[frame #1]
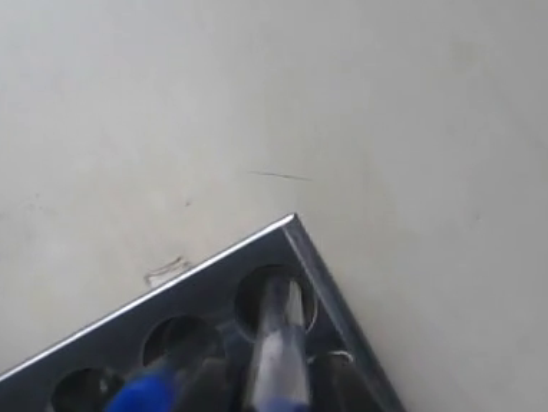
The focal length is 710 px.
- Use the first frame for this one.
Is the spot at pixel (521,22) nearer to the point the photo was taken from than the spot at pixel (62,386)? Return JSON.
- {"result": false}
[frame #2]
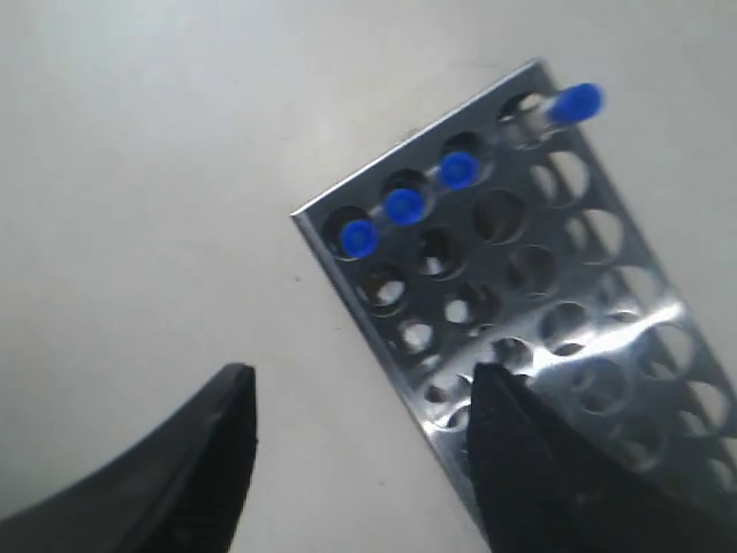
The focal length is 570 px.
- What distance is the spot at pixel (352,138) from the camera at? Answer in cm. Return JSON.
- {"result_cm": 30.5}
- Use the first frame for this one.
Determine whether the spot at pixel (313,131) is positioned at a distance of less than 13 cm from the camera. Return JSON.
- {"result": false}
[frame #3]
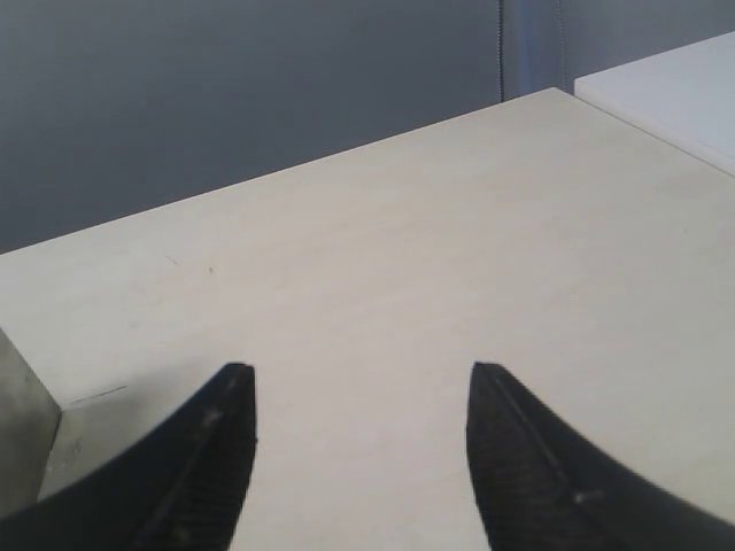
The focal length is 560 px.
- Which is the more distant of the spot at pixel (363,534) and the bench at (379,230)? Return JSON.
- {"result": "bench at (379,230)"}
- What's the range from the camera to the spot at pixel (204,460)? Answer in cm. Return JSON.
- {"result_cm": 8.5}
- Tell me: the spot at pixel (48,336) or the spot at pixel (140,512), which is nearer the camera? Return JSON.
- {"result": "spot at pixel (140,512)"}
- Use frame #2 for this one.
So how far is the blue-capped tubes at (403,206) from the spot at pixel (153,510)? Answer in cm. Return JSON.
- {"result_cm": 13.1}
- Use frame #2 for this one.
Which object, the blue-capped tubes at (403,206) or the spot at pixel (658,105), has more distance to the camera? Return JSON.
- {"result": "spot at pixel (658,105)"}
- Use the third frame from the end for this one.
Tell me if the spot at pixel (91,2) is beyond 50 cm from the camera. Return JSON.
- {"result": false}
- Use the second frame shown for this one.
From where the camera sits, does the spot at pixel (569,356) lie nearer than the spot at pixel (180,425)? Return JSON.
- {"result": false}
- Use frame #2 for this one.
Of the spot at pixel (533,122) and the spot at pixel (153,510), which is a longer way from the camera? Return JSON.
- {"result": "spot at pixel (533,122)"}
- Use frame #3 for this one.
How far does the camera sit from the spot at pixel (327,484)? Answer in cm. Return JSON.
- {"result_cm": 31.6}
